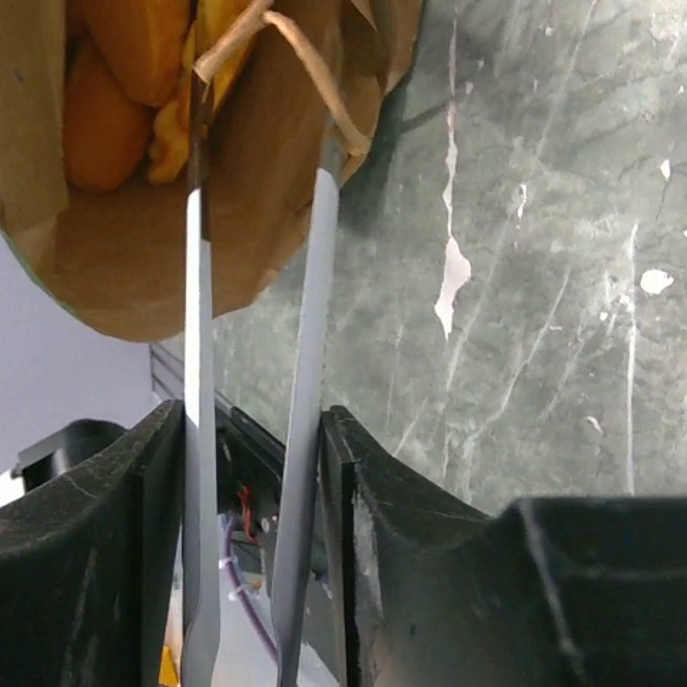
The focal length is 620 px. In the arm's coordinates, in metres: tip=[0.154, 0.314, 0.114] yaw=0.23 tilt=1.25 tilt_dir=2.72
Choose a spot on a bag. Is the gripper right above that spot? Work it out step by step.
Bag: pixel (9, 82)
Where the gripper would land: (581, 368)
Offset right in the picture ≈ -0.156 m
Offset up in the picture ≈ 0.094 m
Picture right, in the arm's axes = (cos(yaw), sin(yaw)) = (cos(0.23), sin(0.23)) = (0.974, 0.228)
Picture up, in the arm's axes = (-sin(yaw), cos(yaw)) = (-0.228, 0.974)
Move = offset right × picture right + offset up × picture up = -0.156 × (0.974, 0.228) + 0.094 × (-0.228, 0.974) = (-0.173, 0.056) m
New position = tip + move = (0.154, 0.314) + (-0.173, 0.056) = (-0.019, 0.370) m
Distance to move = √((-0.173)² + 0.056²) = 0.182 m
Lined up (within 0.02 m)? 0.182 ≥ 0.02, so no
